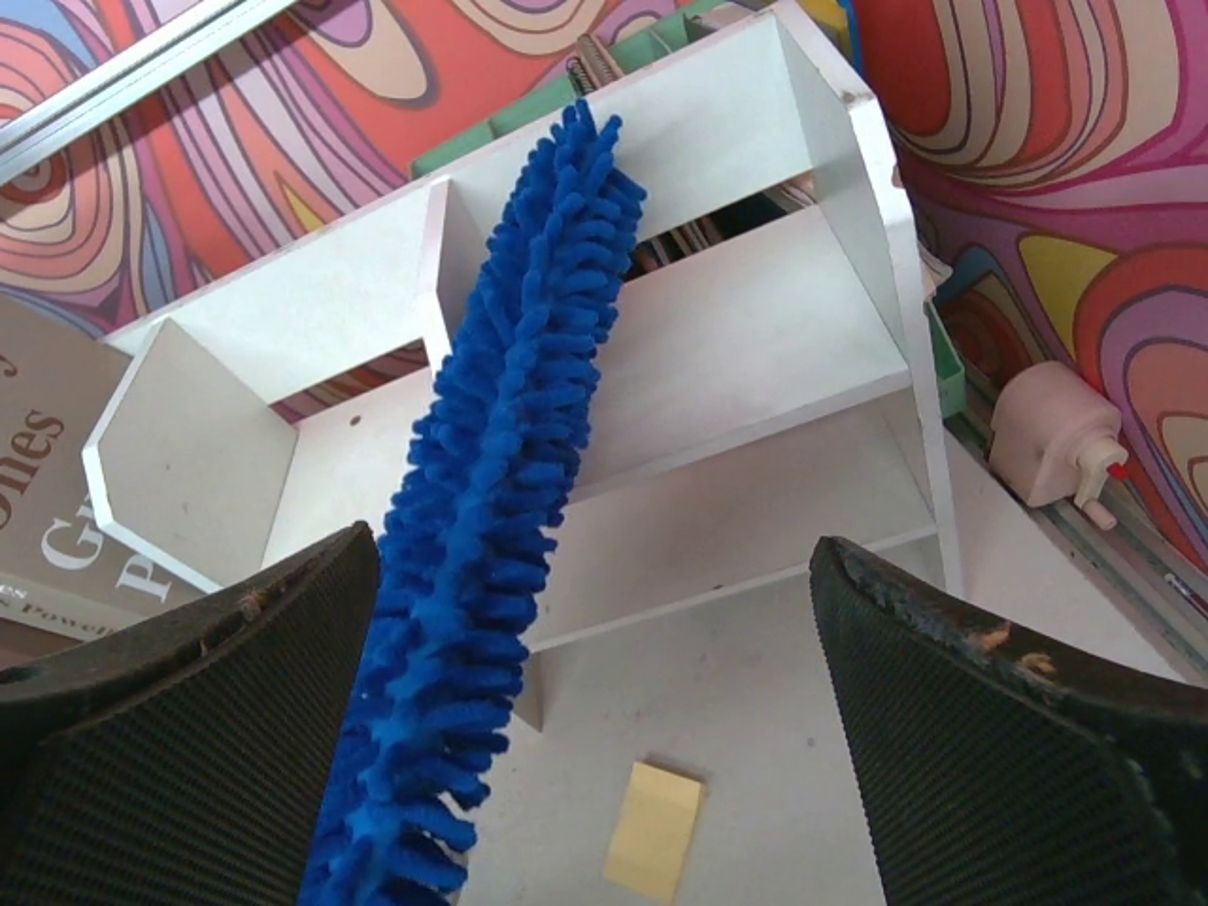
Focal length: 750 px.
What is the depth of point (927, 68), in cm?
49.4
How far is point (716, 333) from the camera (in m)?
0.394
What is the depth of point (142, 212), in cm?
66.2
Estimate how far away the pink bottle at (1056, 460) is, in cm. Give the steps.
True size ≈ 9.1 cm
Endpoints: (1042, 505), (1081, 381)
Size in pixels = √((1081 - 1042)² + (505 - 381)²) = 130 px
Distance from the camera = focal length · true size / size in pixels = 750 · 9.1 / 130 = 52.5 cm
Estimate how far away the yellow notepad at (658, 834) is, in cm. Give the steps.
True size ≈ 5.0 cm
Endpoints: (618, 823), (689, 844)
Size in pixels = √((689 - 618)² + (844 - 823)²) = 74 px
Distance from the camera = focal length · true size / size in pixels = 750 · 5.0 / 74 = 50.7 cm
